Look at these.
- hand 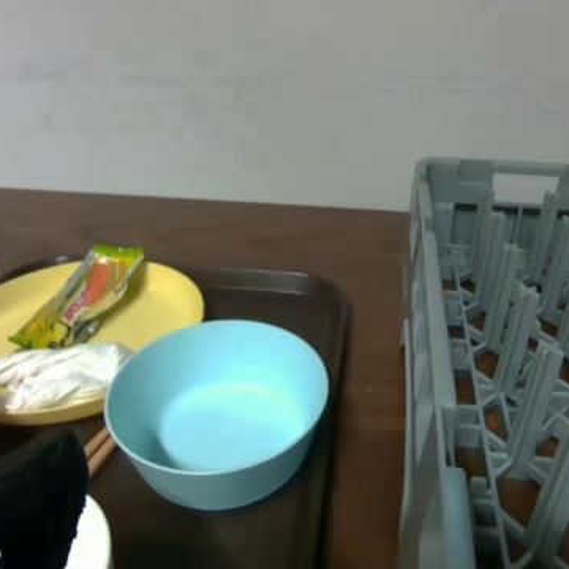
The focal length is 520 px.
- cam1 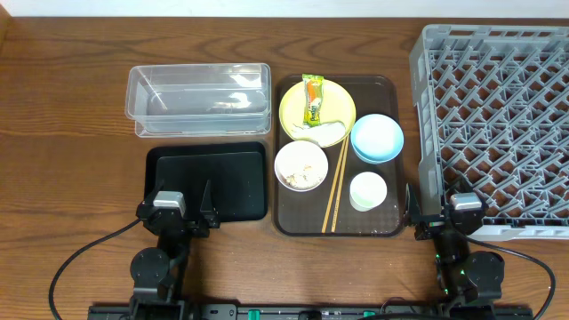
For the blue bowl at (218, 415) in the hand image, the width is 0.116 m.
